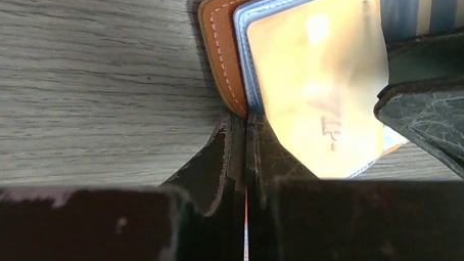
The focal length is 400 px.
Is more or less of the tan credit card near (319, 50) found on the photo's right half than on its left half? -> more
From the camera's viewpoint, would 'go right of the leather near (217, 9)' be a good hint for finding the tan credit card near (319, 50)? -> yes
